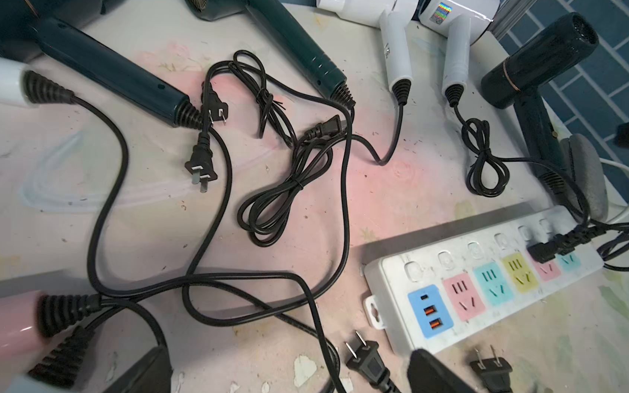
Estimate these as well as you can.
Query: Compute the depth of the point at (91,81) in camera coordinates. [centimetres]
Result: Around 22.4 centimetres.
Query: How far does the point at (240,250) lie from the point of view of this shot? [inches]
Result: That's 8.3 inches.
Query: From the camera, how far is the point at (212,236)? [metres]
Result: It's 0.204 metres away.
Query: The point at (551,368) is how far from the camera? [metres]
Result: I'd say 0.274 metres.
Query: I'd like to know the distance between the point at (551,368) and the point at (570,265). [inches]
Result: Just about 4.1 inches.
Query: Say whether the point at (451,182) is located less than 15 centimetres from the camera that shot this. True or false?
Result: False.
